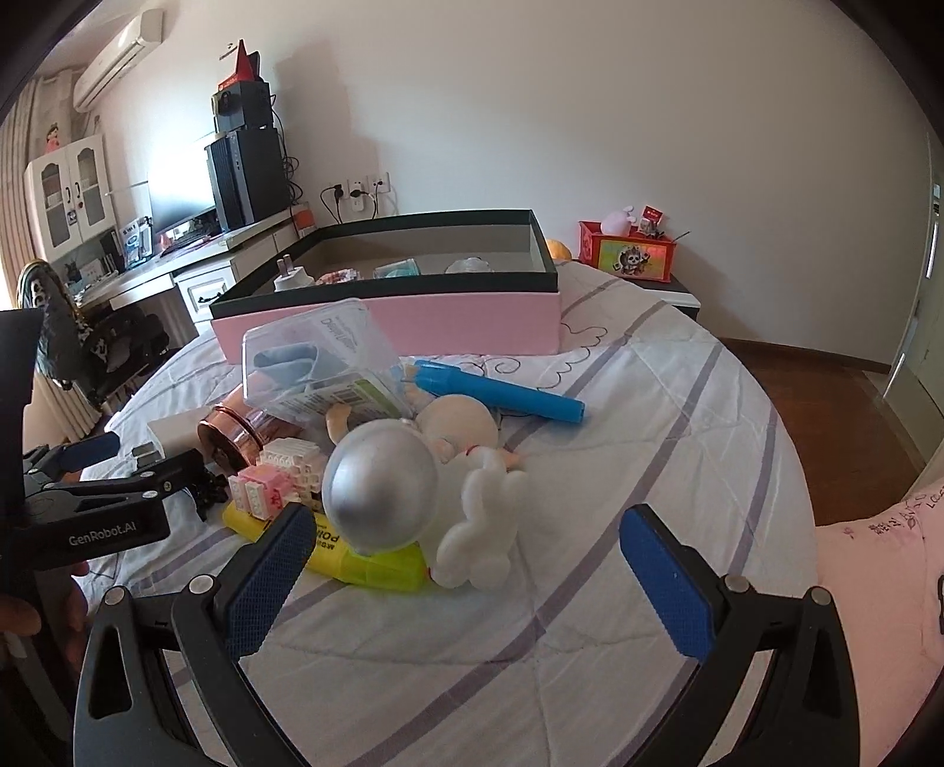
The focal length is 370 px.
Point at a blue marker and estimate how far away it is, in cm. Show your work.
Position in the image: (502, 393)
Edge pixels: (413, 373), (584, 416)
Size in pixels = sqrt((584 - 413)**2 + (416 - 373)**2) = 176 px
True size ~ 9.6 cm
Depth = focal length * true size / size in pixels = 370 * 9.6 / 176 = 20.2 cm
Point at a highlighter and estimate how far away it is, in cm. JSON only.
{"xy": [365, 564], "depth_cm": 12.4}
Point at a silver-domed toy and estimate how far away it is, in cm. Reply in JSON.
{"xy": [380, 487], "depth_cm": 11.1}
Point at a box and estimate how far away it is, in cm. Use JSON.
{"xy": [412, 319], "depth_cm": 23.9}
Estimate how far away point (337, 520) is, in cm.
11.1
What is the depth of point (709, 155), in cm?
95.1
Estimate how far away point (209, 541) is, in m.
0.140
